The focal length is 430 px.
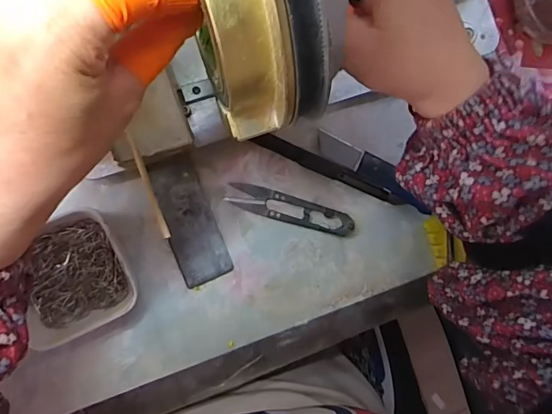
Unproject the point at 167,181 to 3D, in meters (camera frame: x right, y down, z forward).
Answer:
(-0.082, -0.019, 0.328)

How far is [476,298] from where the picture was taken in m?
0.258

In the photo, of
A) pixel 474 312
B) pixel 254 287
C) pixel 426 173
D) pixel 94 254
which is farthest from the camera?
pixel 254 287

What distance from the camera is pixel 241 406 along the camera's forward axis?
13.13 inches

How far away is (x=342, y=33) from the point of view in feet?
0.569

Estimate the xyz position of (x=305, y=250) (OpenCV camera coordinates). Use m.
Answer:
(0.023, 0.035, 0.345)

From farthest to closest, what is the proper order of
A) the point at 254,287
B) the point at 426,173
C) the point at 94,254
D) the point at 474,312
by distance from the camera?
the point at 254,287
the point at 94,254
the point at 474,312
the point at 426,173

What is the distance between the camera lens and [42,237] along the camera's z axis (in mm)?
307

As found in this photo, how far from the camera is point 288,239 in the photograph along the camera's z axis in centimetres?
34.4

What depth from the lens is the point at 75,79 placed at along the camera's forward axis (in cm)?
14.5

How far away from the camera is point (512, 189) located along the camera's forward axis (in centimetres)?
20.3

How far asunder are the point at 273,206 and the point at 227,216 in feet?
0.121

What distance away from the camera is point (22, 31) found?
0.447 ft

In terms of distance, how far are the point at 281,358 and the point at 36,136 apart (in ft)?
0.834

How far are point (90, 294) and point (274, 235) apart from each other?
14.1cm

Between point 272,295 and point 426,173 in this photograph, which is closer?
point 426,173

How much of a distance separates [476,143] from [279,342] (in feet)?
0.693

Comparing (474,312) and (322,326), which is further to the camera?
(322,326)

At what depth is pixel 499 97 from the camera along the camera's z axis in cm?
20.9

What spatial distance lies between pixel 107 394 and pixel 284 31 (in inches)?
11.45

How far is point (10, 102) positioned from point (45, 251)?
7.32 inches

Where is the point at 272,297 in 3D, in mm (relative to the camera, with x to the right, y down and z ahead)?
(-3, 71, 343)
